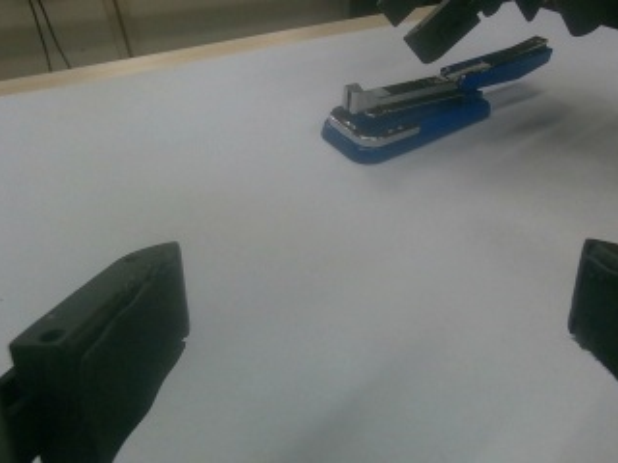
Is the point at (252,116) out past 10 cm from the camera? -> Yes
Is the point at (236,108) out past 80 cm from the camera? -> No
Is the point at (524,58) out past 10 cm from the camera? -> Yes
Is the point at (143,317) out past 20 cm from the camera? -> No
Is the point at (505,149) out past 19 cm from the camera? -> Yes
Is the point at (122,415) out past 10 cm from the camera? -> No
